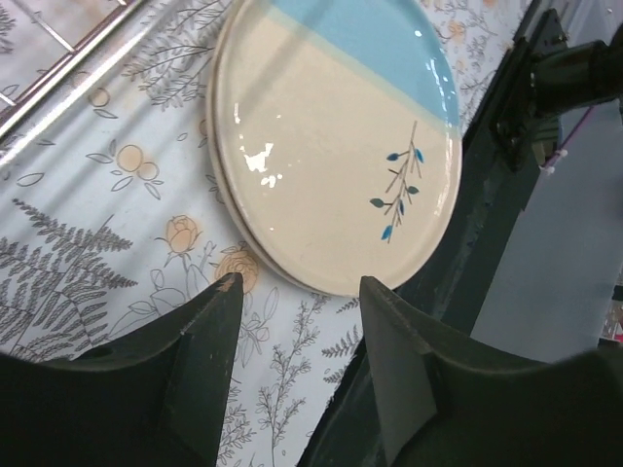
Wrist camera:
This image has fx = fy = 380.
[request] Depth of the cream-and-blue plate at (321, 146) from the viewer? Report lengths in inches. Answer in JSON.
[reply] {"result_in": 9.0}
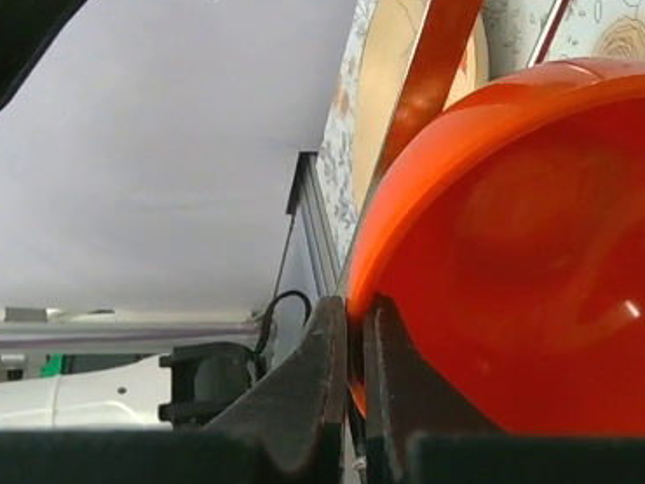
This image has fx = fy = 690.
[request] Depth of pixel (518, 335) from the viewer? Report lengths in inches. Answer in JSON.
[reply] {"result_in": 7.4}
